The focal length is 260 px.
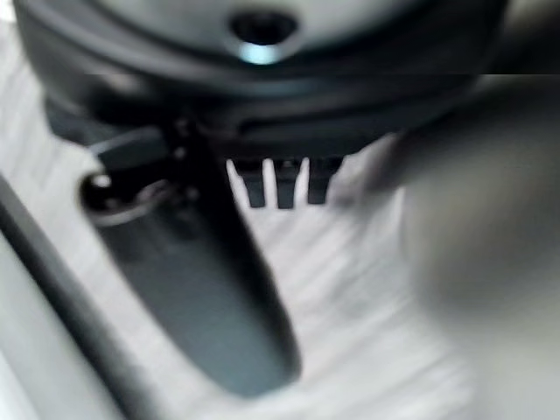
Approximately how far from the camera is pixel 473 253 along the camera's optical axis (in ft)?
0.58

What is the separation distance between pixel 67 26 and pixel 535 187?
0.693 ft

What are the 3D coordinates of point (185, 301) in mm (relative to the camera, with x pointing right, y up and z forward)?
(-25, -22, 70)

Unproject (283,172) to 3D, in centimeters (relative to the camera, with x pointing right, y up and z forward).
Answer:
(0.2, 2.3, 13.2)

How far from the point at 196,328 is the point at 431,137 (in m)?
0.20

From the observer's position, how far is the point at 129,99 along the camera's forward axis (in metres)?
0.05

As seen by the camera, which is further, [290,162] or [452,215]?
[452,215]

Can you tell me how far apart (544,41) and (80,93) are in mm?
213

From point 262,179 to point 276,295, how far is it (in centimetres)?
6.2

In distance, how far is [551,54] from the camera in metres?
0.14

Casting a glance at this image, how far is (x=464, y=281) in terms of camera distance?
18.6 cm

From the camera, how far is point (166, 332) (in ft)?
0.24

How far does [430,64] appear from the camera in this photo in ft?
0.17

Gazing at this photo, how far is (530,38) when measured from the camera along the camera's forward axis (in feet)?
0.46

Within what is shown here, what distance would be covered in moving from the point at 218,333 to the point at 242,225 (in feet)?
0.11

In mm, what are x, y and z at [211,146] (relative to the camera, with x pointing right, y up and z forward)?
(-17, 18, 65)

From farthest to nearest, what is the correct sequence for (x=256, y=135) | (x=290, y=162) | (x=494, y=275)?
(x=494, y=275)
(x=290, y=162)
(x=256, y=135)

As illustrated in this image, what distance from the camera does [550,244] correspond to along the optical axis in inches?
5.87

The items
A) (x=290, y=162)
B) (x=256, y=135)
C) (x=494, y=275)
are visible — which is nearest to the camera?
(x=256, y=135)

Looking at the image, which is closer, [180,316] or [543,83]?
[180,316]

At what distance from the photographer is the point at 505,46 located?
14.7 centimetres

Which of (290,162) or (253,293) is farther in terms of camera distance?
(290,162)

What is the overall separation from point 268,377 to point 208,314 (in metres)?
0.04
